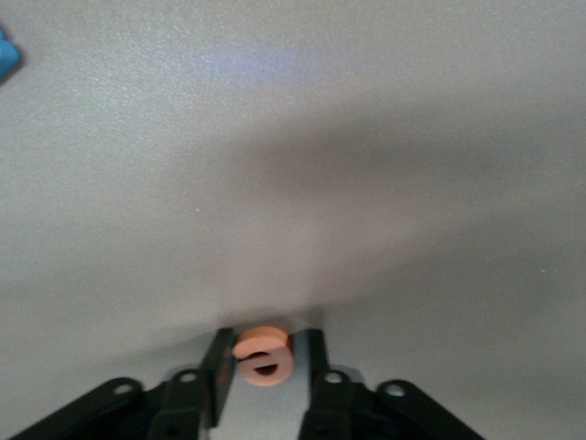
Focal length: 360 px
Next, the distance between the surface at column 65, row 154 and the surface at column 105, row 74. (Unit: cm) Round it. About 3 centimeters, straight-line.
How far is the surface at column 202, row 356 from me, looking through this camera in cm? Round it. Roughly 16 centimeters.
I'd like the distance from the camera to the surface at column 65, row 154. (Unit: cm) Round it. Maybe 14 centimeters.
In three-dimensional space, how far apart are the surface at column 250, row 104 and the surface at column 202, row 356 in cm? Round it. My estimate is 11 centimeters.
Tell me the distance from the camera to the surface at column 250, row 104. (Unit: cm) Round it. It's about 13 centimeters away.
